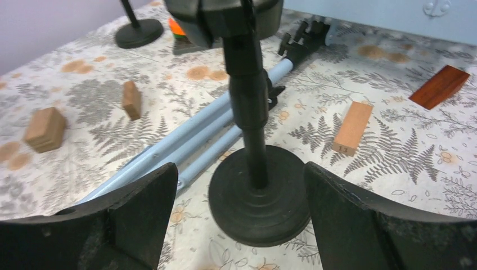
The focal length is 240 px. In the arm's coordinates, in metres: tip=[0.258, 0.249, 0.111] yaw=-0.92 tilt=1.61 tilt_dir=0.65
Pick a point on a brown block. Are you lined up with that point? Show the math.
Brown block: at (448, 81)
Going straight down, the gripper lands at: (239, 167)
Offset right in the image ~ 0.249 m
Offset up in the image ~ 0.169 m
Image right, in the arm's axes = (cos(yaw), sin(yaw)) = (cos(-0.92), sin(-0.92)) = (0.606, -0.796)
Image up, in the arm's axes = (-sin(yaw), cos(yaw)) = (0.796, 0.606)
Move = offset right * image right + offset up * image up = 0.249 * (0.606, -0.796) + 0.169 * (0.796, 0.606) = (0.285, -0.096) m
New position = tip + move = (0.258, 0.249) + (0.285, -0.096) = (0.543, 0.153) m
Distance to move = sqrt(0.285**2 + (-0.096)**2) = 0.301 m
Lined up (within 0.02 m)? 0.301 >= 0.02, so no
